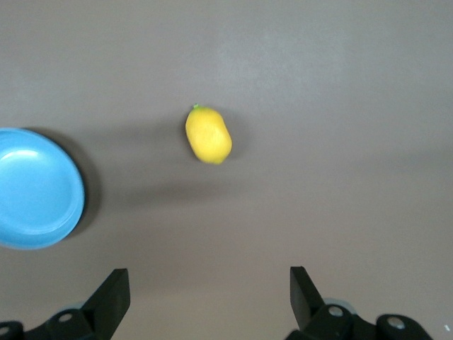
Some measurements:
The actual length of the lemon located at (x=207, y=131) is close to 96 millimetres.
